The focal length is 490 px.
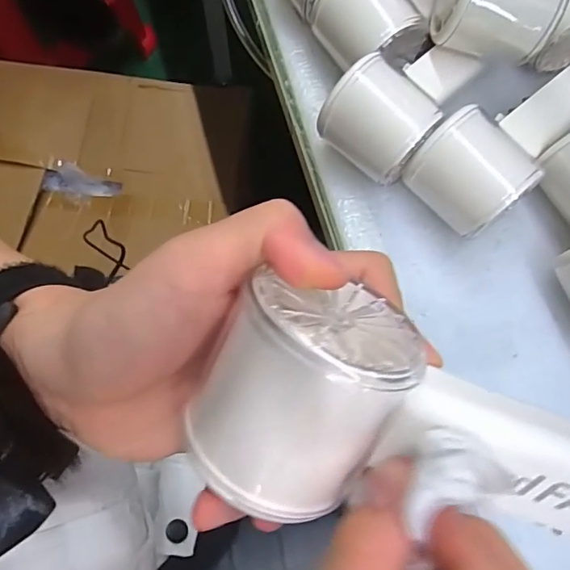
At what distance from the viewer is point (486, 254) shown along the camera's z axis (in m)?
0.303

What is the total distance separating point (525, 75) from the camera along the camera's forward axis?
33.8cm

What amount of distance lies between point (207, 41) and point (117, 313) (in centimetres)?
120.5

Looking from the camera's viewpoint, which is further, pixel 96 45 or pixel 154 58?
pixel 154 58

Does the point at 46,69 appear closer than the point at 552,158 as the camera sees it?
No

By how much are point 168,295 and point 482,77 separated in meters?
0.298

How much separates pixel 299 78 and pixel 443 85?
0.317 feet

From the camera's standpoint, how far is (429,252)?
0.304 metres

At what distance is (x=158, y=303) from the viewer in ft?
0.434

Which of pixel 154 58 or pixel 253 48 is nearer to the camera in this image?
pixel 253 48

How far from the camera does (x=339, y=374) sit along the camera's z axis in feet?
0.375

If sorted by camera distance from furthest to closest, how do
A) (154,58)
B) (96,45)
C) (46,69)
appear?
(154,58), (96,45), (46,69)

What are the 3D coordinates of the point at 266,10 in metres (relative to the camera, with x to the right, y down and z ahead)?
(-0.014, -0.205, 0.363)

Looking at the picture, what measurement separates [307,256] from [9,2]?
1.122 m

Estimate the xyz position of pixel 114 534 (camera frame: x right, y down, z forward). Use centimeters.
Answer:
(-7.5, 10.9, 21.3)

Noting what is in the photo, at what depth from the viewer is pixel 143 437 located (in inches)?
6.40

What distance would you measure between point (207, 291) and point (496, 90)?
29.9 cm

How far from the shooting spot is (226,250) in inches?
5.23

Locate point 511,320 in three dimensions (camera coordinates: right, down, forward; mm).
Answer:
(134, 21, 289)

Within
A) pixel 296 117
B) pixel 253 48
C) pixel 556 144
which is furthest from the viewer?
pixel 253 48

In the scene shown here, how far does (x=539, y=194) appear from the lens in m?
0.306

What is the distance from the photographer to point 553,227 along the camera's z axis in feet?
0.999

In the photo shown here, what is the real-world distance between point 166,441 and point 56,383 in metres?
0.041
